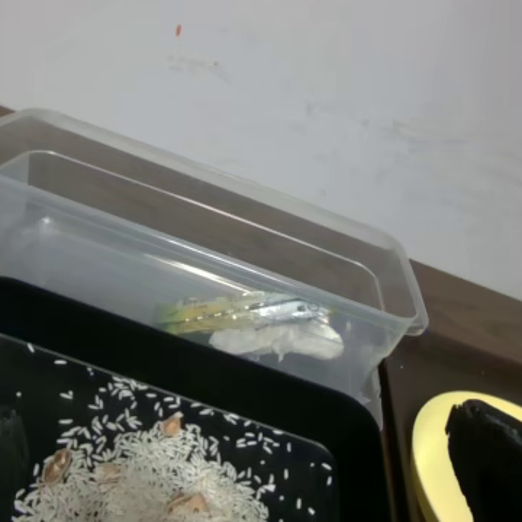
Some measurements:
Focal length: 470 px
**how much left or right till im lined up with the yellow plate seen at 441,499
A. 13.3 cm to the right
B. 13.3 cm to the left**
A

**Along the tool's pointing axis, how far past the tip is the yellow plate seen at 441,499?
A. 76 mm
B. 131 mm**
B

